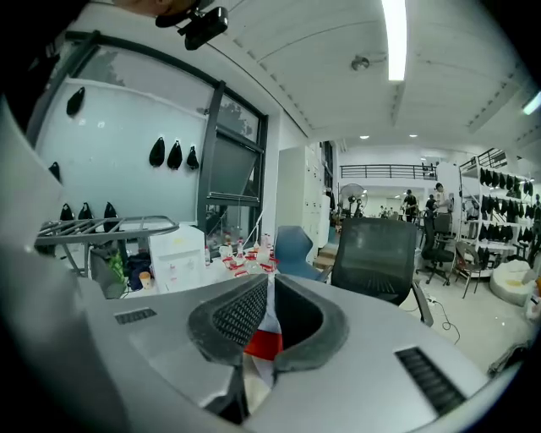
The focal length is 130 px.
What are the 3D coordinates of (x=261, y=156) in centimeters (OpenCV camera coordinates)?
(-15.5, -84.1, 187.7)

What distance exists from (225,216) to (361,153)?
23.931 feet

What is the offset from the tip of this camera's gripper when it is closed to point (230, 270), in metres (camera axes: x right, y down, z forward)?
(-0.336, 0.434, 0.876)

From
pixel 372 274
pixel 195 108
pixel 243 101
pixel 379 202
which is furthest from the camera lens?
pixel 379 202

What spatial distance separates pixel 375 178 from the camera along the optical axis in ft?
17.167

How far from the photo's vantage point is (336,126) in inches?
89.26

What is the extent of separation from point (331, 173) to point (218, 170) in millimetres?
6098

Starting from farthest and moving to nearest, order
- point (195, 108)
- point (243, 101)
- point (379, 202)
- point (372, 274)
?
point (379, 202), point (243, 101), point (195, 108), point (372, 274)

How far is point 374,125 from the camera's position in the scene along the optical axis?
1828 mm

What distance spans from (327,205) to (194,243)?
2.346m

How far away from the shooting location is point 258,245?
1.577 metres

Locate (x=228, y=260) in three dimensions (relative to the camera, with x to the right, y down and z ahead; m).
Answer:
(-0.388, 0.438, 1.083)

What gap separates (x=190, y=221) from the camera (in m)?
1.192

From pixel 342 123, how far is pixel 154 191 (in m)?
3.239

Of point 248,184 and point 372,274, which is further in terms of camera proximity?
point 248,184

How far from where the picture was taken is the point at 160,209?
0.945 metres

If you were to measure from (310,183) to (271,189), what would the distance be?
54.6cm

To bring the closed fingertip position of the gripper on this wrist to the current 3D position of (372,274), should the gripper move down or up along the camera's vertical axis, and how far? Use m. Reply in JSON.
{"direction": "down", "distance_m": 0.307}

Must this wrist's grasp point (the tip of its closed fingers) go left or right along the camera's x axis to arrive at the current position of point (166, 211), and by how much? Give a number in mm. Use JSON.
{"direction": "left", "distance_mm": 964}

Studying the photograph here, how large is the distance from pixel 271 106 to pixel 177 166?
1.631m

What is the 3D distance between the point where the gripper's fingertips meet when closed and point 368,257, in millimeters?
800

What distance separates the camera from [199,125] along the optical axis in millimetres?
1132

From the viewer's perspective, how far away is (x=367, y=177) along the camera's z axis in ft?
17.857

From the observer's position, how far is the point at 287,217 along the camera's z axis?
1654mm

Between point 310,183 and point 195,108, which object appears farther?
point 310,183

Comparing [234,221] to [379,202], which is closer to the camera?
[234,221]

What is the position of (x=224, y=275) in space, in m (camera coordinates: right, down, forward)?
(-0.393, 0.530, 0.966)
